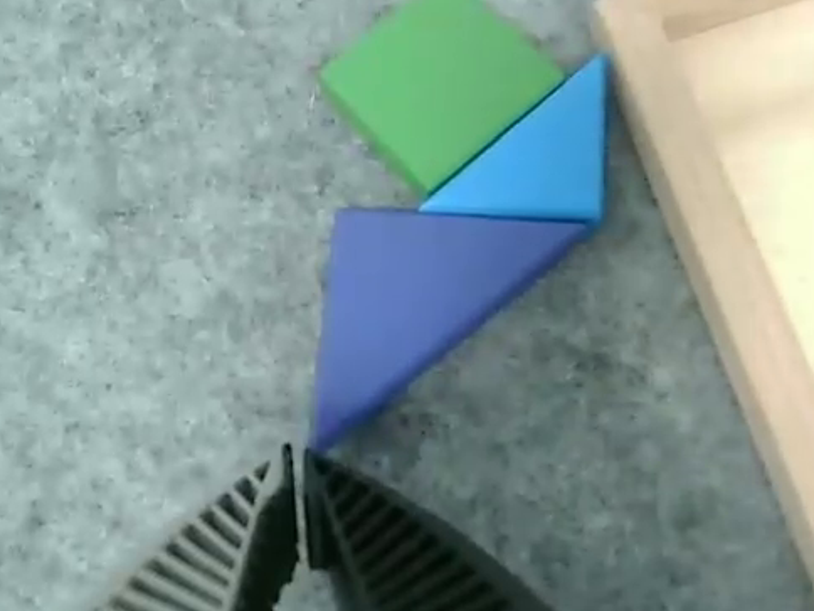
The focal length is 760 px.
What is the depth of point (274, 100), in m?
0.16
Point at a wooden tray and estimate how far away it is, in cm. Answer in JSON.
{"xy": [769, 63], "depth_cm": 14.8}
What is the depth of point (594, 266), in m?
0.15
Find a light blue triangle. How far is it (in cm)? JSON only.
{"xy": [540, 172], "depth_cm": 14.2}
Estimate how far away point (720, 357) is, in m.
0.14
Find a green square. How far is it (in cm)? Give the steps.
Pixel: (443, 74)
Edges: (367, 138), (506, 21)
Size in the image = sqrt((506 - 367)^2 + (138 - 21)^2) = 182 px
Actual size: about 3.6 cm
Distance from the camera = focal length * actual size / size in the image = 760 * 3.6 / 182 = 15.0 cm
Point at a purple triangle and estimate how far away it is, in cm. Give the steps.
Pixel: (417, 278)
Edges: (345, 211), (456, 344)
Size in the image = sqrt((456 - 345)^2 + (344 - 211)^2) = 173 px
Actual size: about 3.3 cm
Distance from the camera = focal length * actual size / size in the image = 760 * 3.3 / 173 = 14.5 cm
